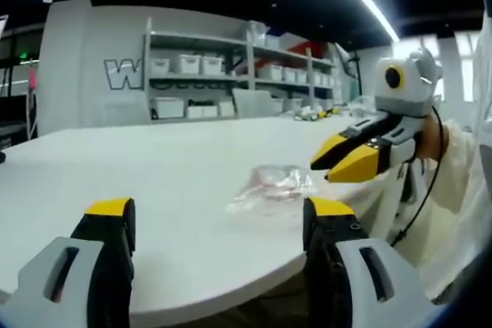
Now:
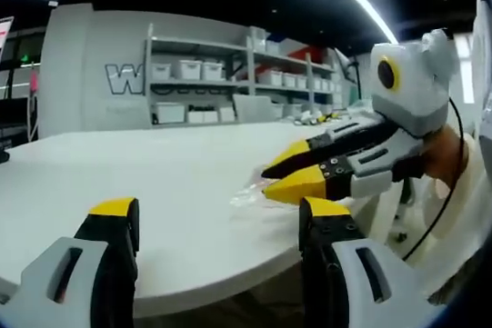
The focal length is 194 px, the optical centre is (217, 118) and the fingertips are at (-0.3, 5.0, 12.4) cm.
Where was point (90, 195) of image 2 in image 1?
[86, 195]
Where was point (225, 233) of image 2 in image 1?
[223, 241]
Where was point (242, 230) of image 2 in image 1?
[242, 236]
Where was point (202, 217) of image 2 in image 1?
[199, 223]
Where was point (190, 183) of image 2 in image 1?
[187, 185]
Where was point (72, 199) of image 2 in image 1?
[67, 200]
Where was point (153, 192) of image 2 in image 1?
[150, 191]
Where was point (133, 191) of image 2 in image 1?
[130, 191]
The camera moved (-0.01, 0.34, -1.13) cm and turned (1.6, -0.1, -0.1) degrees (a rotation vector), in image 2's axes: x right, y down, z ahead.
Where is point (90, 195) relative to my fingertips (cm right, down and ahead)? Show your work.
Same point in image 1: (86, 195)
Lens distortion: too large to triangulate
Estimated depth ≈ 18.4 cm
Right of the camera ≈ -15.3 cm
Down from the camera ≈ 9.4 cm
From the fingertips = (right, down, depth) - fingertips = (-15.3, 9.4, 18.4) - (-0.3, 5.0, 12.4) = (-15.0, 4.4, 6.0) cm
Would closing now pinch that exact spot? no
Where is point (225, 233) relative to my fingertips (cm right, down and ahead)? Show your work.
Same point in image 1: (223, 241)
Lens distortion: too large to triangulate
Estimated depth ≈ 13.6 cm
Right of the camera ≈ 0.6 cm
Down from the camera ≈ 9.3 cm
From the fingertips = (right, down, depth) - fingertips = (0.6, 9.3, 13.6) - (-0.3, 5.0, 12.4) = (0.9, 4.3, 1.2) cm
Would closing now pinch that exact spot? no
